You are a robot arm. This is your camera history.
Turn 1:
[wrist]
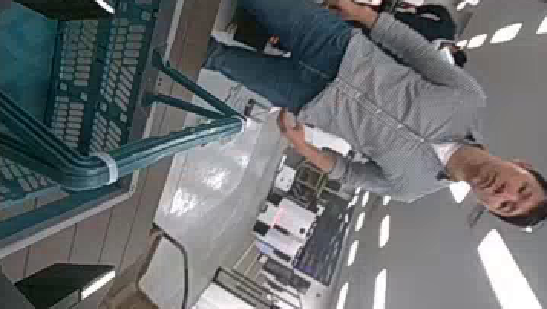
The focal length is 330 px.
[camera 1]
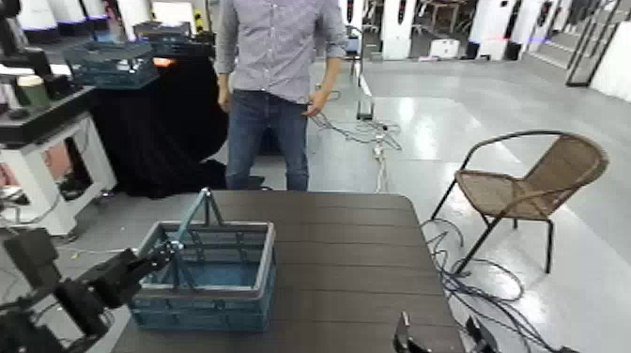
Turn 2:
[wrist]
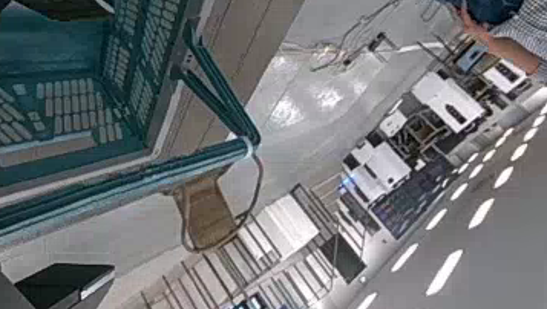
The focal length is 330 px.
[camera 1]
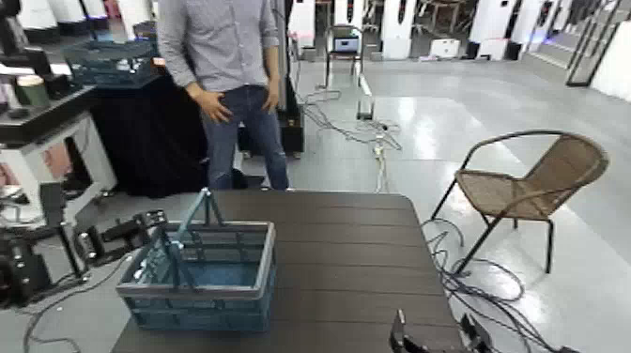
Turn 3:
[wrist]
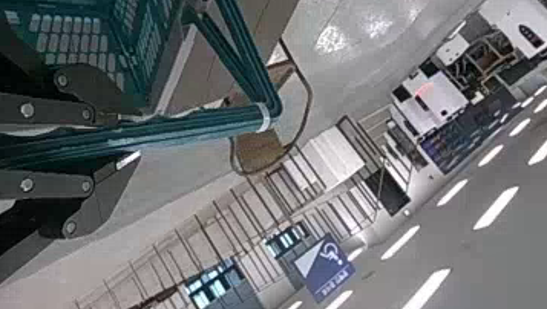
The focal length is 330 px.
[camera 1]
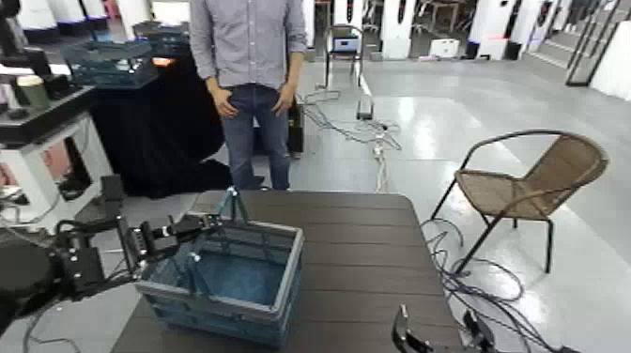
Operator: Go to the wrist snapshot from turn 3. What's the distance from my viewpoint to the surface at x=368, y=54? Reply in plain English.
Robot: 153.0 inches from the camera.
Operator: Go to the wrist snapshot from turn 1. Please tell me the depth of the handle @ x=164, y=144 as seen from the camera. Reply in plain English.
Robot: The handle @ x=164, y=144 sits about 9.1 inches away.
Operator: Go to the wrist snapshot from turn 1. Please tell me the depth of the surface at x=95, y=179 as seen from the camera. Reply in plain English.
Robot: Around 7.5 inches.
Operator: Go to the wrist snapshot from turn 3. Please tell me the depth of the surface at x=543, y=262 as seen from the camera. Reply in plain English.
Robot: Depth: 120.5 inches.
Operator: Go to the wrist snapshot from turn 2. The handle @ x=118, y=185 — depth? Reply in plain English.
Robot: I'd estimate 7.8 inches.
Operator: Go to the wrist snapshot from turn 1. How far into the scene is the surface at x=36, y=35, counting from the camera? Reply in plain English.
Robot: Somewhere near 14.5 inches.
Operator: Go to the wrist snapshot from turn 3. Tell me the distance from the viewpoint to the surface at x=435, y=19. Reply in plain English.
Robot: 167.0 inches from the camera.
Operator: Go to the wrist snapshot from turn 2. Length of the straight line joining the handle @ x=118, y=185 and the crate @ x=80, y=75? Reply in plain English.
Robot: approx 11.7 inches
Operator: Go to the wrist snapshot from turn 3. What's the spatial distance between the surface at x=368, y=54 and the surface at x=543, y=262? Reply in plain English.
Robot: About 107.1 inches, straight-line.
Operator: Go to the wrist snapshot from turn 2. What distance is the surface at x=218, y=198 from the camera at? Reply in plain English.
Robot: It's 81.2 inches away.
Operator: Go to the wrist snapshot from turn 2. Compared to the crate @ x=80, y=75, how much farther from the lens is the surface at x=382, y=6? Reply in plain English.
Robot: Just about 84.6 inches.
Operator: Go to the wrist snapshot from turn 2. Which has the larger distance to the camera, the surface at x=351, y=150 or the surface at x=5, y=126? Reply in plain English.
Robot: Probably the surface at x=351, y=150.
